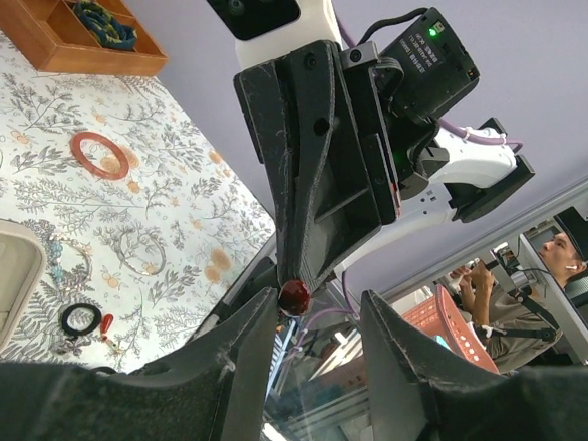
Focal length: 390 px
Q1. Teleop here — fingers closer to the case at (23, 258) or the tiny dark red stud at (295, 296)?
a) the tiny dark red stud
b) the case
A1. a)

